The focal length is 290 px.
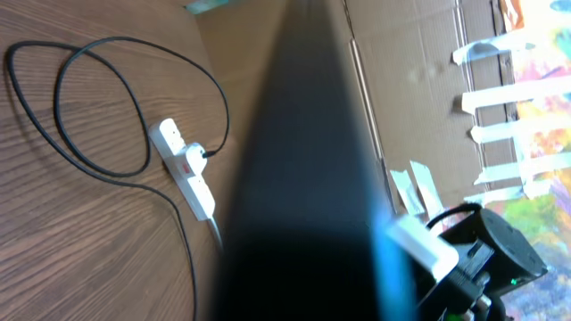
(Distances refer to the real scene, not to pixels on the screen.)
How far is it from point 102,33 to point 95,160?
21.4cm

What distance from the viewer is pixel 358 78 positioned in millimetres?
897

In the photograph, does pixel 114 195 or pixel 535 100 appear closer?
pixel 114 195

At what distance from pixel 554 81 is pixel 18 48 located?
1.222 meters

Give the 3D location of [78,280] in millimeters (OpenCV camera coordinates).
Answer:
(-216, 124, 297)

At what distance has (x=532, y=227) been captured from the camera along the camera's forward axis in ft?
3.175

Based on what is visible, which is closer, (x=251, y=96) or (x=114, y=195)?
(x=114, y=195)

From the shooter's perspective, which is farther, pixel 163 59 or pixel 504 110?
pixel 504 110

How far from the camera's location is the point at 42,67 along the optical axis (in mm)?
324

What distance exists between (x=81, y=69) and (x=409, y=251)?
0.439 meters

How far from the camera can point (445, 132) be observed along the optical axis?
3.011ft

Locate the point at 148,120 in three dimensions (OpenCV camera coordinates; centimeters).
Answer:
(-23.9, -7.0, 50.0)

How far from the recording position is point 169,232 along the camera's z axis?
47.0cm

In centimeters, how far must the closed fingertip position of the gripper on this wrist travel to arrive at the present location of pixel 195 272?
3.0

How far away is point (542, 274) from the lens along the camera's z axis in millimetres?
213

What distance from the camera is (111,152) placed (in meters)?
0.394

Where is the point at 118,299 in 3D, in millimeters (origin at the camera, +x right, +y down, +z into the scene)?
(-198, 163, 338)

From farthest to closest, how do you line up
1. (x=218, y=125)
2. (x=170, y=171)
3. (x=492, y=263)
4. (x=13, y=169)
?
(x=218, y=125), (x=170, y=171), (x=13, y=169), (x=492, y=263)

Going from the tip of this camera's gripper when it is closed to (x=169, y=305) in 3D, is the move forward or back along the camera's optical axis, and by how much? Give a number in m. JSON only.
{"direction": "back", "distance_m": 0.034}

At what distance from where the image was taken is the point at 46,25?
0.346 meters

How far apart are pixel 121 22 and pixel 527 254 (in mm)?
633

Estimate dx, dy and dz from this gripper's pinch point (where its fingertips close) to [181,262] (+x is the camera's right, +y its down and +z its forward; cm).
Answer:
(-17.4, 13.5, 38.5)

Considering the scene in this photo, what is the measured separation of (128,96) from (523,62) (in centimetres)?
104.6

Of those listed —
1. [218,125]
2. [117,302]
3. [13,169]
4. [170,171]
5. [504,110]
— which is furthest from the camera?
[504,110]

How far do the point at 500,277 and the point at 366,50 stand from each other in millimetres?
792

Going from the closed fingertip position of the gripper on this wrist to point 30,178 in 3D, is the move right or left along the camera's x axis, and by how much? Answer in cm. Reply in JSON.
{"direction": "left", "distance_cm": 24.8}

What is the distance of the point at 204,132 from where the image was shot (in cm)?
72.3
